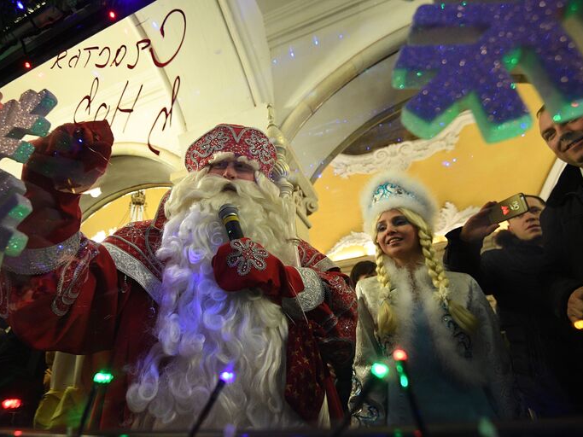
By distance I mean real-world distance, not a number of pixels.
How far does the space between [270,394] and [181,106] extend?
1298 millimetres

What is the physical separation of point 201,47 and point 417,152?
1.11 meters

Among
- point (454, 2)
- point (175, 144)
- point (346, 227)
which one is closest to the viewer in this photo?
point (454, 2)

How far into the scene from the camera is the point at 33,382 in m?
1.09

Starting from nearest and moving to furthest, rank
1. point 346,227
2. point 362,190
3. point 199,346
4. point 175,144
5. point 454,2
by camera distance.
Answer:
1. point 454,2
2. point 199,346
3. point 362,190
4. point 346,227
5. point 175,144

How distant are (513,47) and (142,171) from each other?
2.41 metres

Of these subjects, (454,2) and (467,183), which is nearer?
(454,2)

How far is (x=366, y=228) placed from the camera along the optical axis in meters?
1.11

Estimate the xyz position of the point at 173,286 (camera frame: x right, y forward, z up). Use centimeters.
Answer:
(-30, 109, -17)

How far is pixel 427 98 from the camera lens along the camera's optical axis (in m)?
0.75

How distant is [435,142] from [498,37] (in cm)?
28

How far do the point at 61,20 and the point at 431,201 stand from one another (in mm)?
1038

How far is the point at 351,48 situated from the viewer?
5.32 ft

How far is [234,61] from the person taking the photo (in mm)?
1823

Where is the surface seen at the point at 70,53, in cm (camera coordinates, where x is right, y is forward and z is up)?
(-71, 136, 53)

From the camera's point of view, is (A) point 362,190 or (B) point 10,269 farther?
(A) point 362,190

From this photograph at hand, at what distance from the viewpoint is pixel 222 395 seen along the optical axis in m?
0.87

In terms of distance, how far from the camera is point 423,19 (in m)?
0.82

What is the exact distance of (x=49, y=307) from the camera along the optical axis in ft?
2.99

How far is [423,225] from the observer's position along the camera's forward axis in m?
1.00

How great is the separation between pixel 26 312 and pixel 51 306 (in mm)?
48

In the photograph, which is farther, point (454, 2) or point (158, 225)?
point (158, 225)

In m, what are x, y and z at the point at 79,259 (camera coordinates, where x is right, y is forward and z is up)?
(-0.49, 0.98, -0.09)
